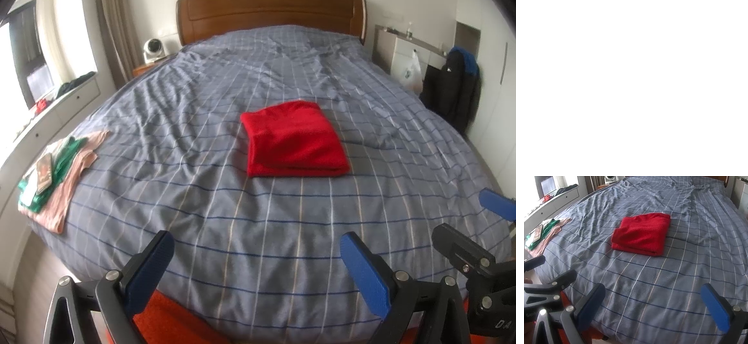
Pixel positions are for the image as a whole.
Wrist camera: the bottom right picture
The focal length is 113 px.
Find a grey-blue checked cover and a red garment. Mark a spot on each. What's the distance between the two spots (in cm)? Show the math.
Grey-blue checked cover: at (706, 254), depth ≈ 35.6 cm
Red garment: at (642, 233), depth ≈ 36.3 cm
Offset across the image ≈ 22.8 cm
Depth offset = 36.3 - 35.6 = 0.7 cm
Total distance = √(offset across the image² + depth offset²) = √(22.8² + 0.7²) = 22.8 cm
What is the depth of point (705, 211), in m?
0.590
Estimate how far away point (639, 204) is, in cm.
66.1
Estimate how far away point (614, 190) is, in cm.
99.5
